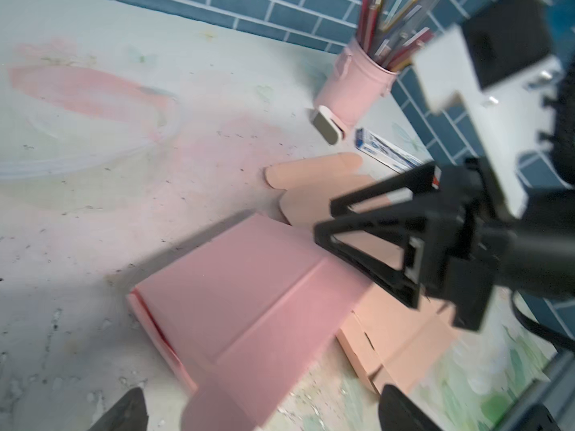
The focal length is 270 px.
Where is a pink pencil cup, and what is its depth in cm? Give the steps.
Position in the image: (359, 81)
Endpoints: (332, 73), (371, 105)
Size in the image = sqrt((371 - 332)^2 + (105 - 73)^2) = 50 px
Physical size ≈ 8.5 cm
Distance = focal length * physical size / size in the image = 270 * 8.5 / 50 = 45.9 cm
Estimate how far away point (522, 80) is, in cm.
11.9
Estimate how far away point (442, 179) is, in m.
0.17
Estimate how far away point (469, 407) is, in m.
0.36
